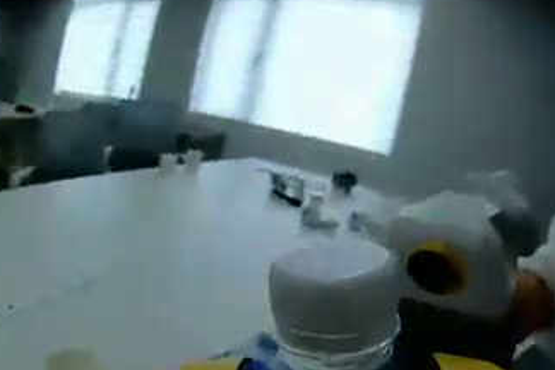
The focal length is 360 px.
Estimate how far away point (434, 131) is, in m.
2.355
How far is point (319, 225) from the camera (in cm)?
113.7
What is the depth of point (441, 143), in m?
2.353
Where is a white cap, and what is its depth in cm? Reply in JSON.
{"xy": [333, 288], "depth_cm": 8.0}
